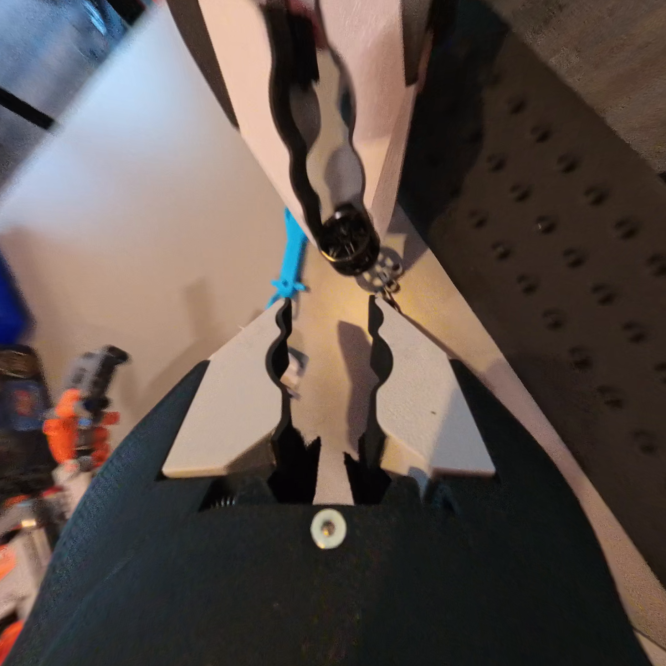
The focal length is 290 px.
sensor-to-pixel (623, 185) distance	138 mm
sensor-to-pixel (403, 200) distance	181 mm
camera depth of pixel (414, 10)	86 mm
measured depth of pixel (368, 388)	194 mm
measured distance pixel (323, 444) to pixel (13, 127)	2899 mm
